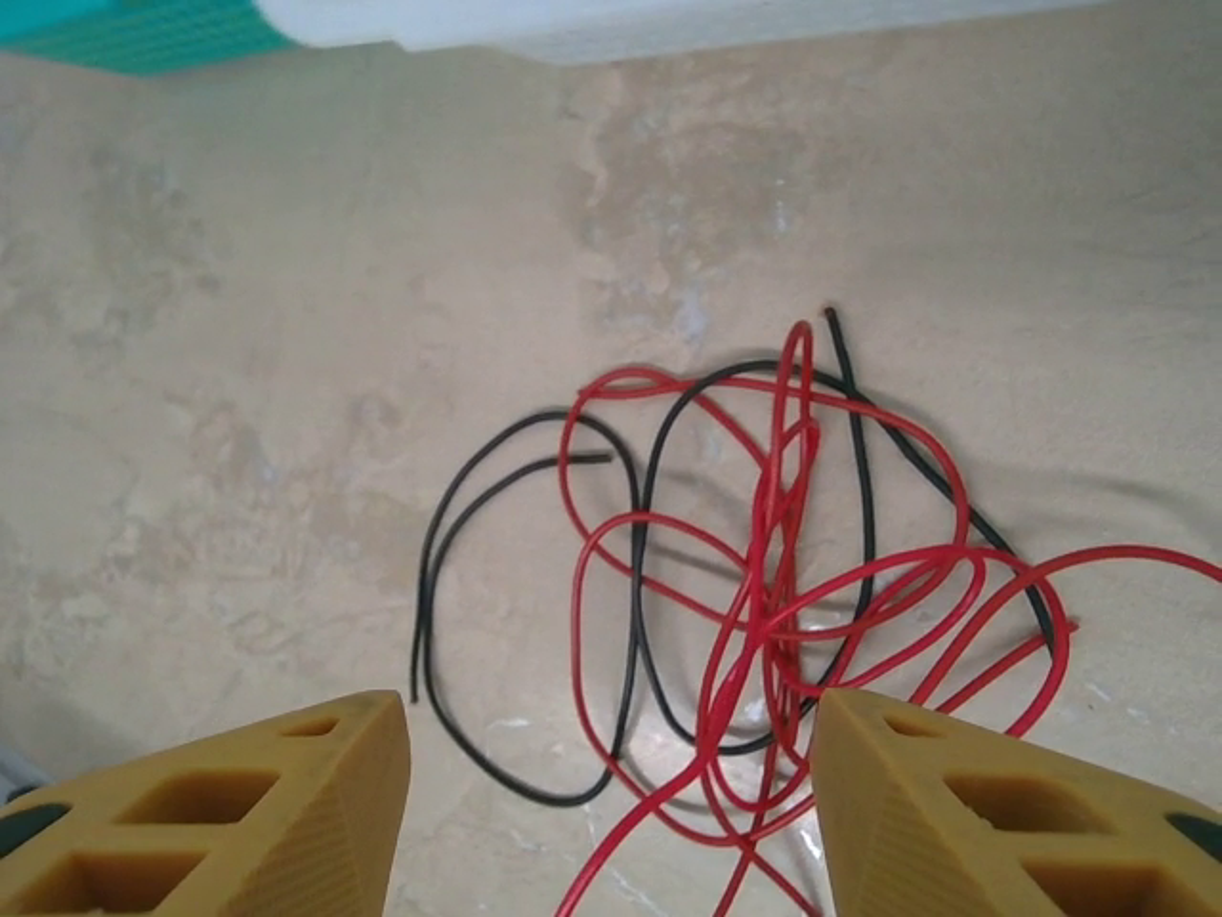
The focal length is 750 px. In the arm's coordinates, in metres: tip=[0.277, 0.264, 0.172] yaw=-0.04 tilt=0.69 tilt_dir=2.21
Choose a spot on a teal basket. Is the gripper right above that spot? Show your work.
Teal basket: pixel (125, 37)
Spot straight below the gripper: (817, 604)
Error right in the image ~ -0.282 m
Error up in the image ~ 0.224 m
Image right, in the arm's axes = (cos(yaw), sin(yaw)) = (cos(-0.04), sin(-0.04)) = (0.999, -0.040)
Image up, in the arm's axes = (-sin(yaw), cos(yaw)) = (0.040, 0.999)
Move = error right * image right + error up * image up = -0.282 * (0.999, -0.040) + 0.224 * (0.040, 0.999) = (-0.273, 0.235) m
New position = tip + move = (0.277, 0.264) + (-0.273, 0.235) = (0.004, 0.499) m
Distance to move = sqrt((-0.273)**2 + 0.235**2) = 0.360 m
Lined up (within 0.02 m)? 0.360 >= 0.02, so no
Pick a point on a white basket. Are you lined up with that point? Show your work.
White basket: pixel (545, 29)
Spot straight below the gripper: (817, 604)
Error right in the image ~ -0.044 m
Error up in the image ~ 0.133 m
Image right, in the arm's axes = (cos(yaw), sin(yaw)) = (cos(-0.04), sin(-0.04)) = (0.999, -0.040)
Image up, in the arm's axes = (-sin(yaw), cos(yaw)) = (0.040, 0.999)
Move = error right * image right + error up * image up = -0.044 * (0.999, -0.040) + 0.133 * (0.040, 0.999) = (-0.039, 0.135) m
New position = tip + move = (0.277, 0.264) + (-0.039, 0.135) = (0.238, 0.399) m
Distance to move = sqrt((-0.039)**2 + 0.135**2) = 0.141 m
Lined up (within 0.02 m)? 0.141 >= 0.02, so no
